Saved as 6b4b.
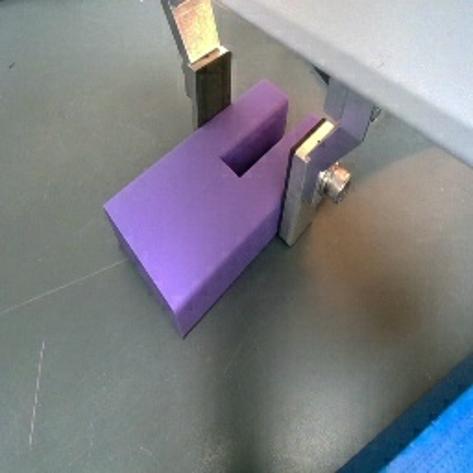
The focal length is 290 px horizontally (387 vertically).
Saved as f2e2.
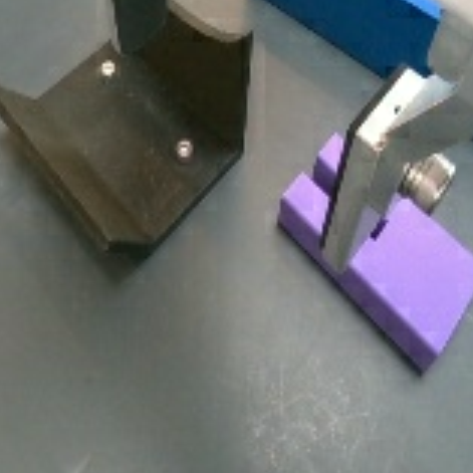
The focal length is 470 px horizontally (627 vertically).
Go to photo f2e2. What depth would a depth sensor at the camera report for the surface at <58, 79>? It's 32.1 centimetres away.
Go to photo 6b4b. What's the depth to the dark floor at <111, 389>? That's 10.9 centimetres.
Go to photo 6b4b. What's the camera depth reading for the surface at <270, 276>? The surface at <270, 276> sits about 13.0 centimetres away.
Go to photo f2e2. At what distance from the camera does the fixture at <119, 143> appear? It's 29.2 centimetres away.
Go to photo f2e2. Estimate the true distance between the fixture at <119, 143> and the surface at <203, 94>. Approximately 5.8 centimetres.
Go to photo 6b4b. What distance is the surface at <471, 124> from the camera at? Somewhere near 5.2 centimetres.
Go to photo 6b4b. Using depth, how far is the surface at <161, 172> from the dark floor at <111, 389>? Approximately 7.3 centimetres.
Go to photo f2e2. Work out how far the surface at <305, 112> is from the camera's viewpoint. 32.1 centimetres or so.
